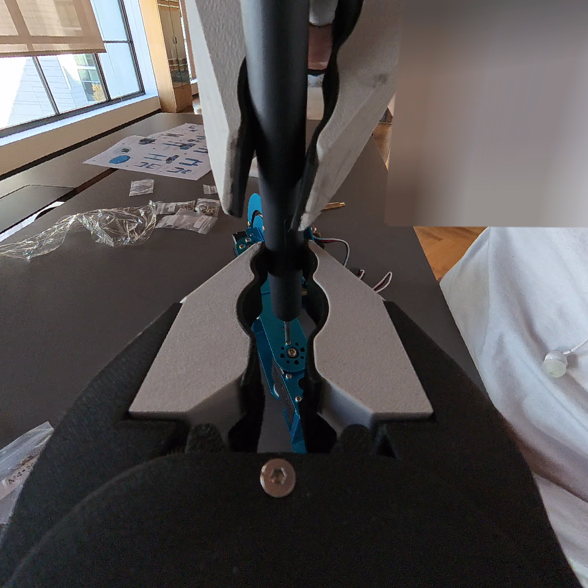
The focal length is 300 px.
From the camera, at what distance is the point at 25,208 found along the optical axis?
461 mm

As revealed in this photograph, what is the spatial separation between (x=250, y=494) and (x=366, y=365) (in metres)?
0.04

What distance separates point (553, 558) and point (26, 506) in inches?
3.33

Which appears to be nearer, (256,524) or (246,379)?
(256,524)

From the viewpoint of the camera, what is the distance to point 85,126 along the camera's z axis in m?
3.96

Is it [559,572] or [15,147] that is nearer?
[559,572]

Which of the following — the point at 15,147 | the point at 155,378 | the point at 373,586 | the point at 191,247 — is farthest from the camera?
the point at 15,147

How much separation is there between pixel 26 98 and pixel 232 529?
5286 millimetres

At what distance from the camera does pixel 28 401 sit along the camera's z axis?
9.14 inches

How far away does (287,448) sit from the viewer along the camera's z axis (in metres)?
0.22

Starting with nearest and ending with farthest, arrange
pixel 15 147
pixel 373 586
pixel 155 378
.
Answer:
pixel 373 586, pixel 155 378, pixel 15 147

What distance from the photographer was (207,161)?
642mm

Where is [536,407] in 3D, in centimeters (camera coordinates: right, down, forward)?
(18.4, 8.5, 23.7)

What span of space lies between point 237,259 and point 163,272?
0.27 m

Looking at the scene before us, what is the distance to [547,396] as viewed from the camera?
0.755 ft

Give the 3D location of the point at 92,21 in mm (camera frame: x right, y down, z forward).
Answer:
(-2960, -4000, 3945)

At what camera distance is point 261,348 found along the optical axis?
0.22 metres

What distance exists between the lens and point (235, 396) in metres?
0.07

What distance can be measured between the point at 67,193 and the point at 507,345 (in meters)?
0.67

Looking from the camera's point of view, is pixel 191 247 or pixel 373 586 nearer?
pixel 373 586

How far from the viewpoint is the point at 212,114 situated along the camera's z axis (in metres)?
0.09

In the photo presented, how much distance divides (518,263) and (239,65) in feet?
0.94

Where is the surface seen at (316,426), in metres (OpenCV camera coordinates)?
(0.015, 0.089, 0.210)
